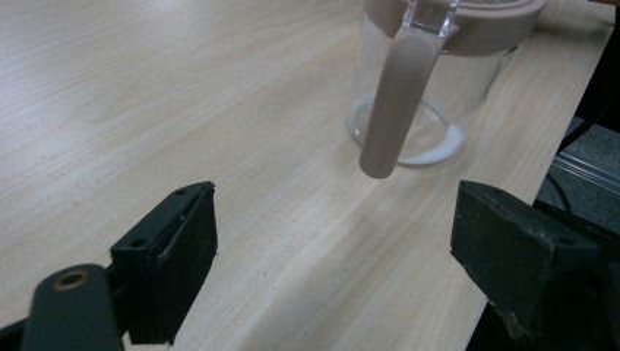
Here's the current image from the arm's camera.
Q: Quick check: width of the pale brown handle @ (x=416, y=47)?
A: Roughly 17 mm.
